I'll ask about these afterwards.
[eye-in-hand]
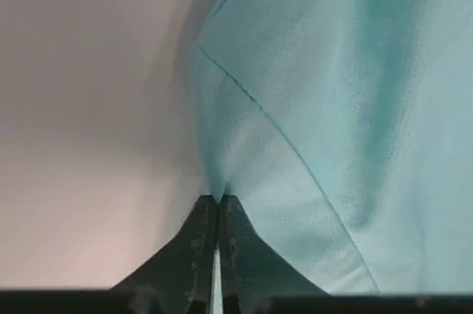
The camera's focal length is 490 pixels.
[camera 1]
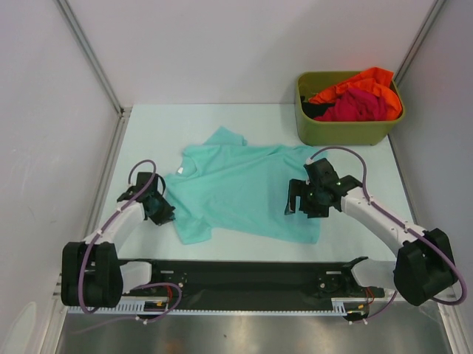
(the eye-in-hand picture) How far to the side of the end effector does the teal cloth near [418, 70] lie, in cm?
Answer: 6.5 centimetres right
